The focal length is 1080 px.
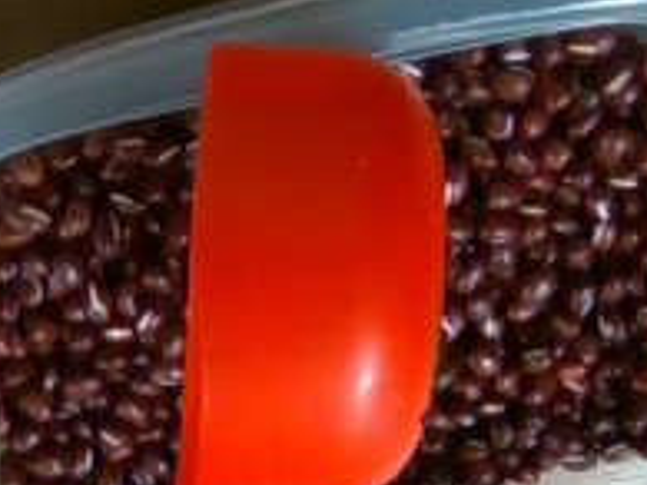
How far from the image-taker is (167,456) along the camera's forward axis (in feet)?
0.641

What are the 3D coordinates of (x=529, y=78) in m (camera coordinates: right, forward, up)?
(0.033, 0.184, 0.026)

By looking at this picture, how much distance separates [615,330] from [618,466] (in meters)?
0.069

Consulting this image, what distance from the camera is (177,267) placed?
7.19 inches

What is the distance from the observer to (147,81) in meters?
0.158

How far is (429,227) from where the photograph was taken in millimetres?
117

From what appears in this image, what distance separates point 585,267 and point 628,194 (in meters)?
0.015

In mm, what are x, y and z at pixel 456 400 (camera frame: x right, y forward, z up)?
(25, 207, -30)

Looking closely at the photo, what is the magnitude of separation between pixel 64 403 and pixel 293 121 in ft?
0.307

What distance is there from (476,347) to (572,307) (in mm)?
18

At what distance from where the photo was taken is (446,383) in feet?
0.667

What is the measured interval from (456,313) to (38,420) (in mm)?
78

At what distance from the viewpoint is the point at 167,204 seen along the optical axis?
0.591 feet

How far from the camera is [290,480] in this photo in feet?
0.391

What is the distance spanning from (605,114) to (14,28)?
0.387 feet

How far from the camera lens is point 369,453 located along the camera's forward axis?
11.8 cm

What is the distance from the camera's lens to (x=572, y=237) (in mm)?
196

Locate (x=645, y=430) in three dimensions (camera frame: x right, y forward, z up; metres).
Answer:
(0.062, 0.214, -0.037)
